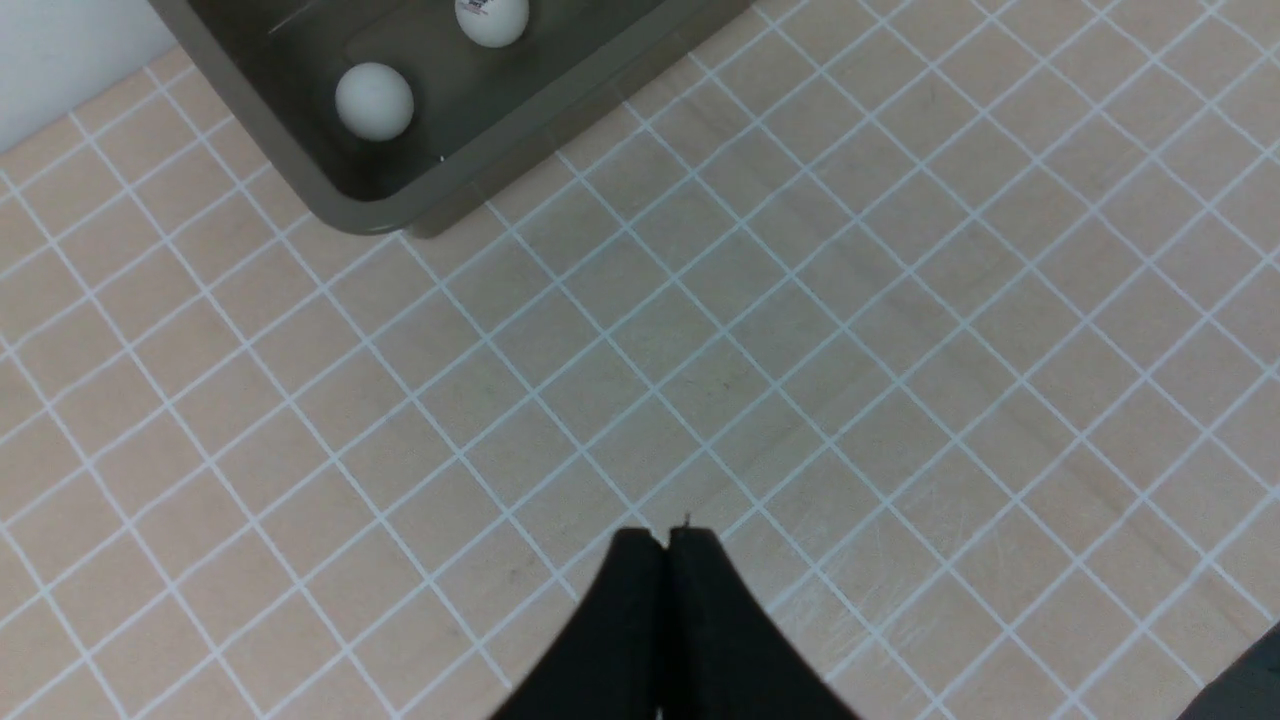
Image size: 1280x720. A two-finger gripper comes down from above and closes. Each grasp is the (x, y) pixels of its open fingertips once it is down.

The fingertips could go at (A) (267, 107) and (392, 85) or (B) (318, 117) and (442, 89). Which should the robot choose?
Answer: B

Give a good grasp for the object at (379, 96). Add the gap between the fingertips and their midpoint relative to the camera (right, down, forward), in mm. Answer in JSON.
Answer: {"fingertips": [[324, 120], [442, 108]], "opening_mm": 65, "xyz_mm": [-142, -141, 496]}

